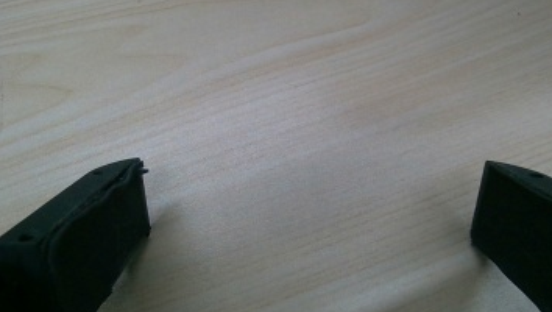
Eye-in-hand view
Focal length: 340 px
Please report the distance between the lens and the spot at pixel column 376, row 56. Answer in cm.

12.6

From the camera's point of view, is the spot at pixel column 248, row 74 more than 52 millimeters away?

Yes

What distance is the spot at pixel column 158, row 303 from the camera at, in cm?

9.1

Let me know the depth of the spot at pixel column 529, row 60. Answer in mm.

125

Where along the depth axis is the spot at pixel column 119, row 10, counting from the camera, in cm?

13.8

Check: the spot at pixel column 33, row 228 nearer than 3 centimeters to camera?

No

